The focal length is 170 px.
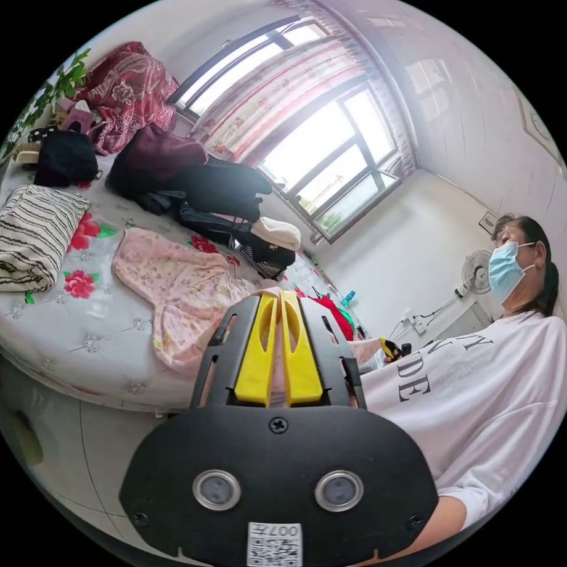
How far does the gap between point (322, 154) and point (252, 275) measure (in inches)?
75.54

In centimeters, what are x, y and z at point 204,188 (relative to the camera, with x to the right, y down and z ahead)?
(-30.1, -36.7, 57.1)

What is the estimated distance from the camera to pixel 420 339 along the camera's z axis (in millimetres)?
1368

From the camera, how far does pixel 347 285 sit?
2.112 meters

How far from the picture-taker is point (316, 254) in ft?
8.060

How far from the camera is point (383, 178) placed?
188.7 centimetres

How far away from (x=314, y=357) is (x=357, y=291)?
2136mm

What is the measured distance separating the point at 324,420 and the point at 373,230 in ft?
8.061

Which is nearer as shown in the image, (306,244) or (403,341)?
(403,341)

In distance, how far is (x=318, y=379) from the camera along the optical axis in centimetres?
6.5

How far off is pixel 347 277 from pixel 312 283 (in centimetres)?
75.8

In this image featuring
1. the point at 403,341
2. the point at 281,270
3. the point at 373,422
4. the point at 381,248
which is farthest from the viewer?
the point at 381,248

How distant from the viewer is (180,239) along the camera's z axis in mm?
600

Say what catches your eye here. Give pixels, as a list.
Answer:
- white shirt (477, 391)
- pink floral skirt (182, 286)
- folded striped cloth (30, 236)
- flowered bed (89, 341)
- fan (476, 272)

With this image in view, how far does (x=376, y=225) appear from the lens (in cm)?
205.5

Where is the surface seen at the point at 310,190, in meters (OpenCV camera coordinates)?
(0.358, -1.215, 2.068)

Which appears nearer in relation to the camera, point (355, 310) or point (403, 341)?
point (403, 341)

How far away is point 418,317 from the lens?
144.7 centimetres
